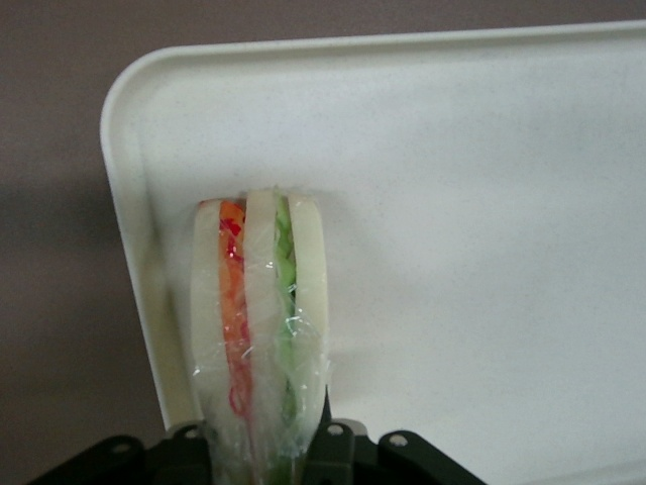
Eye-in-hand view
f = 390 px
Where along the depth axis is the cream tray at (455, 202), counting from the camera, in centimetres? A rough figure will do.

About 19 cm.

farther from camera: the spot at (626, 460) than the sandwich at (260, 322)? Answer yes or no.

Yes.

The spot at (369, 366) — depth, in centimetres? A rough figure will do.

About 20 cm.

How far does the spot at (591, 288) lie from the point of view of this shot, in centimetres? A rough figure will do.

About 21 cm.

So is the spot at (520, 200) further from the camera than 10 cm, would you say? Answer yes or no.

Yes.

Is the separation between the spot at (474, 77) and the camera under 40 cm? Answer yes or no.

Yes.

